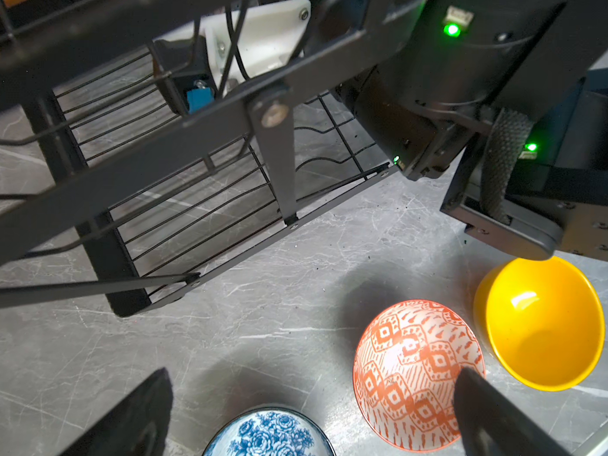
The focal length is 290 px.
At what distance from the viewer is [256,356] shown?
0.993 ft

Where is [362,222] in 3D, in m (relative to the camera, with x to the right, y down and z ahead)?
(0.065, -0.006, 0.318)

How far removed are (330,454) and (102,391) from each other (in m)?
0.23

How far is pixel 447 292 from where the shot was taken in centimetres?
31.2

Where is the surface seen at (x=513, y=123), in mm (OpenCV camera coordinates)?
(82, -38, 110)

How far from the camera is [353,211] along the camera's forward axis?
1.048 ft

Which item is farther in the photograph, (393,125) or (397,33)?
(393,125)

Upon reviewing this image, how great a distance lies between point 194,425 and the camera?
29.6cm

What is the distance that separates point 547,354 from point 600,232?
0.740ft

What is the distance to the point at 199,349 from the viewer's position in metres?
0.30

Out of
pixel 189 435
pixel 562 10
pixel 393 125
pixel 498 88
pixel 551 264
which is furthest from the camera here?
pixel 189 435

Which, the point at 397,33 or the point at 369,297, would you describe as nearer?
the point at 397,33

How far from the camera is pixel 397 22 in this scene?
7.6cm

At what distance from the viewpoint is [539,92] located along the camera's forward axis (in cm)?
9.7

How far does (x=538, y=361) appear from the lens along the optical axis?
0.911 ft

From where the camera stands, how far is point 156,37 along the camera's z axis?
0.06 meters

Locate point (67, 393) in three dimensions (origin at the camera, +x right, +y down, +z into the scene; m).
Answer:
(-0.227, 0.149, 0.296)

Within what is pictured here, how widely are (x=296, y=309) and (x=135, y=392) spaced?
232 millimetres

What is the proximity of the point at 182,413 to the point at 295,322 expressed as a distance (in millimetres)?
135

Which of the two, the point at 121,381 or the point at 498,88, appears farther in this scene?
the point at 121,381

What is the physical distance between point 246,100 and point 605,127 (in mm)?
144

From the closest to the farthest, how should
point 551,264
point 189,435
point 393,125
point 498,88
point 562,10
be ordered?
point 562,10 < point 498,88 < point 393,125 < point 551,264 < point 189,435

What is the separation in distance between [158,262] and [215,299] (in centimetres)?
6.9
